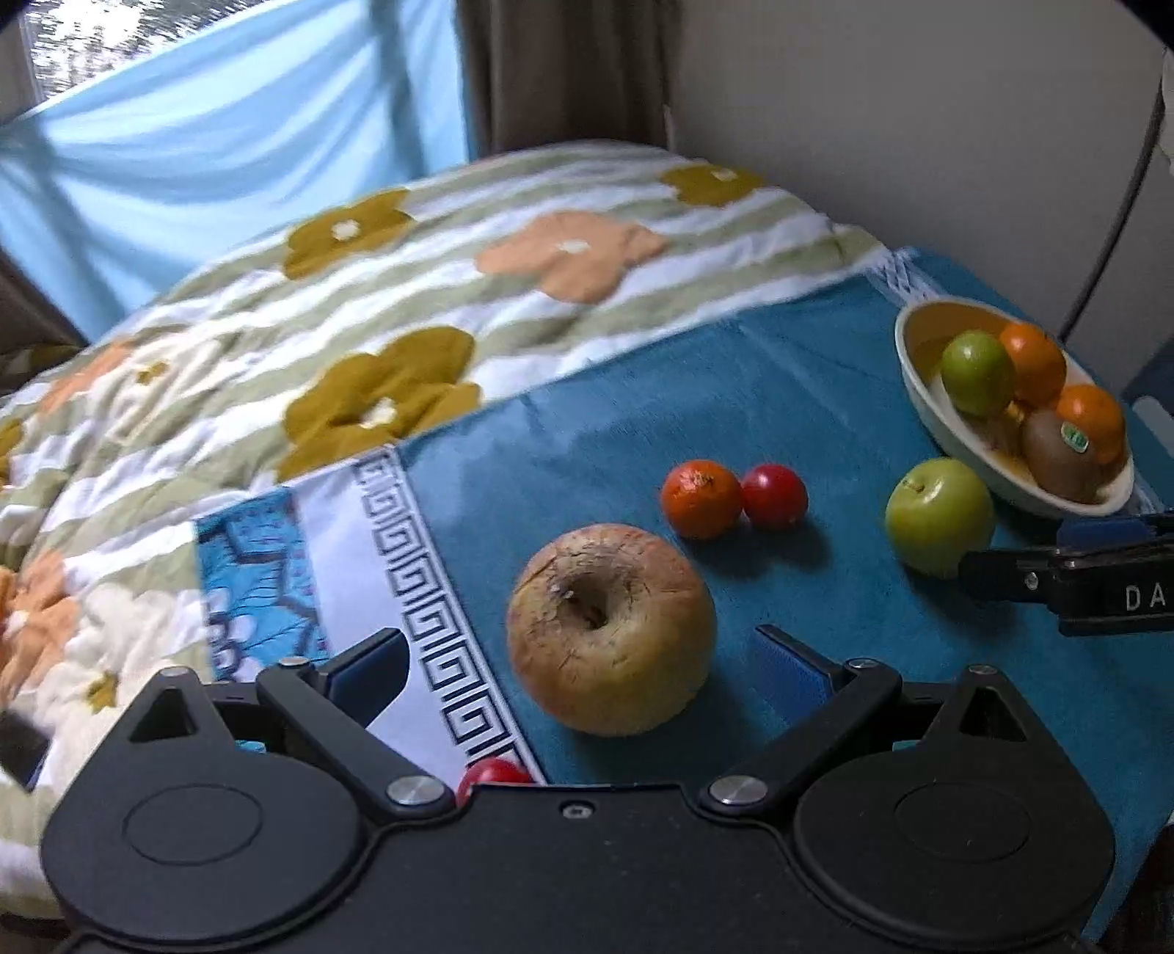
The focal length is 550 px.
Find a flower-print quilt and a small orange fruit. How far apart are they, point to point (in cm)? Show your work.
Flower-print quilt: at (373, 323), depth ~ 68.2 cm
Small orange fruit: at (698, 494), depth ~ 22.9 cm
Offset across the image ~ 41.4 cm
Depth offset = 68.2 - 22.9 = 45.3 cm
Straight-line distance = sqrt(offset across the image**2 + depth offset**2) = sqrt(41.4**2 + 45.3**2) = 61.4 cm
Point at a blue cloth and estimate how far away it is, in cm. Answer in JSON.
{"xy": [291, 111], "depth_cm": 92.5}
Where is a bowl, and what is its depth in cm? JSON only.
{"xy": [927, 326], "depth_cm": 31.1}
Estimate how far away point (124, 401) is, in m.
0.629
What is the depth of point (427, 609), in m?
0.233
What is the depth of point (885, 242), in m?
0.889
